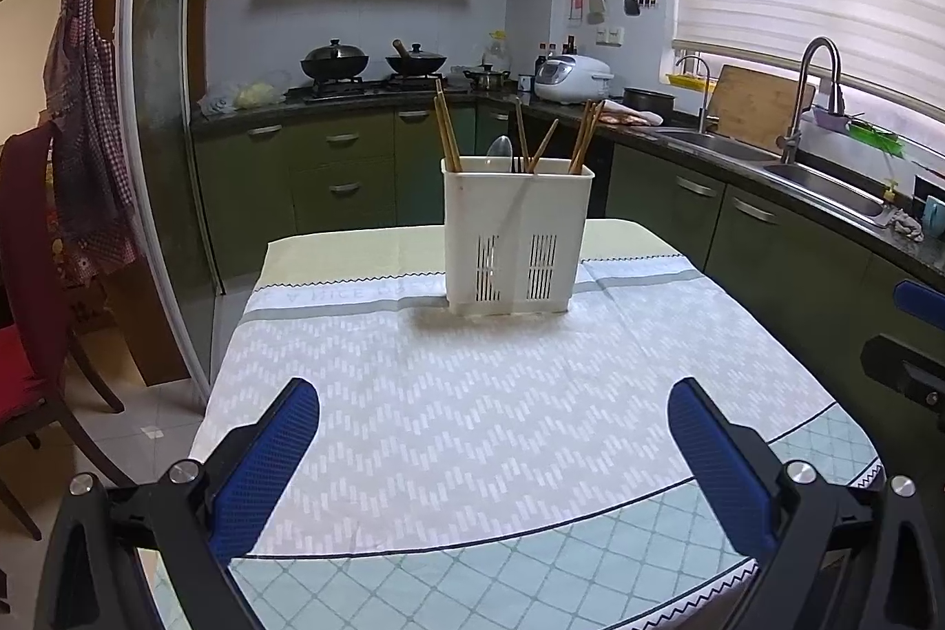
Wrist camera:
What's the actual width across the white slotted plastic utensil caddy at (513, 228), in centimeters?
Approx. 13.7 centimeters.
